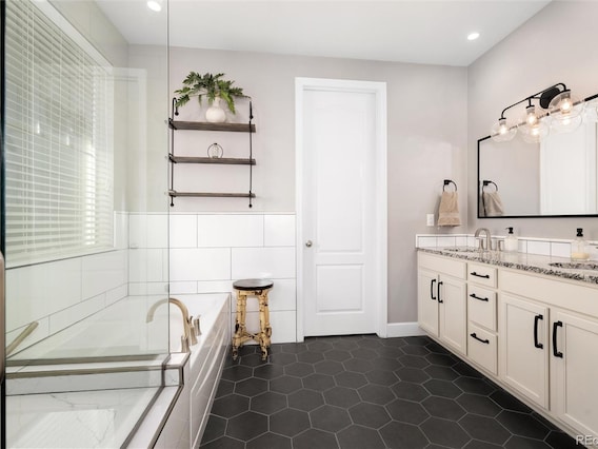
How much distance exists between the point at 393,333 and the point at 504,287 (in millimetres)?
1254

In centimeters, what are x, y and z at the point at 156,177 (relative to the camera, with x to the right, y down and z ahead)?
(-60, -20, 123)

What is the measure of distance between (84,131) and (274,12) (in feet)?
6.16

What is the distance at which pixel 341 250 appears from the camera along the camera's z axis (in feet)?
9.11

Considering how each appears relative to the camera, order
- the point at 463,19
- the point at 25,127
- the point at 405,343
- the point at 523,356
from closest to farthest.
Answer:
the point at 25,127
the point at 523,356
the point at 463,19
the point at 405,343

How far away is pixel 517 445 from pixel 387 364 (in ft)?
2.99

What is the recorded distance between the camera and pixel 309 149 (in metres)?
2.73

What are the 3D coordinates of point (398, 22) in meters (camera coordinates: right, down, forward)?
(0.78, -1.57, 2.21)

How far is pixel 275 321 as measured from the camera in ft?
8.57

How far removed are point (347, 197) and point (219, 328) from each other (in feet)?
5.29

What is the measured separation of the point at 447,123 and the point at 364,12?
1.34 meters

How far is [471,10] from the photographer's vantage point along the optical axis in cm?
206

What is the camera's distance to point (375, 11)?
2.10 metres

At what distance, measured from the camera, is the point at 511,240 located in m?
2.21

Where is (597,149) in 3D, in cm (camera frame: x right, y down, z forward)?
(180, -45, 167)

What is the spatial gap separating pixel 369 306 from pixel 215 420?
1.69 meters

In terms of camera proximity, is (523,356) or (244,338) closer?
(523,356)

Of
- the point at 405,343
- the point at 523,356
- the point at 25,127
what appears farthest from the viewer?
the point at 405,343

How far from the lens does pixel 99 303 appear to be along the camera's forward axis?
91 cm

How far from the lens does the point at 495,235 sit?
2457 mm

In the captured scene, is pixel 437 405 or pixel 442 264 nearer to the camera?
pixel 437 405

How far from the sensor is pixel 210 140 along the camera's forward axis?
101 inches

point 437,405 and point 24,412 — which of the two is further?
point 437,405
